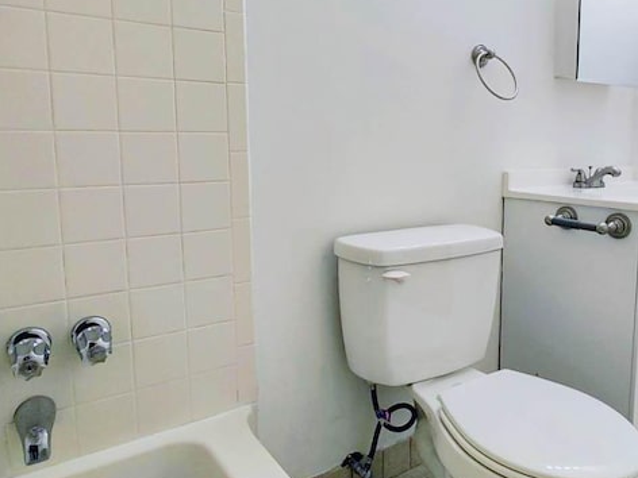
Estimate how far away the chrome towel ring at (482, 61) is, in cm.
162.2
